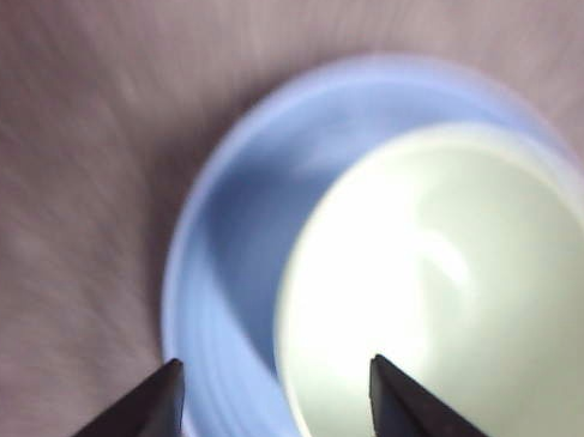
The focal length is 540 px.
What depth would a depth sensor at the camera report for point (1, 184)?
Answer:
~207 mm
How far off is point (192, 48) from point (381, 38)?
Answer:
~91 mm
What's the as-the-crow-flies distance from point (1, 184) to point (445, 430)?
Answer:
~187 mm
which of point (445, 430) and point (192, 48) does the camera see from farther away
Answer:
point (192, 48)
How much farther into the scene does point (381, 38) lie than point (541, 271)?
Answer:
~39 mm
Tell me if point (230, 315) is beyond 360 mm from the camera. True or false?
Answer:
false
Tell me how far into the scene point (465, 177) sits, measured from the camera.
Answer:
~225 mm
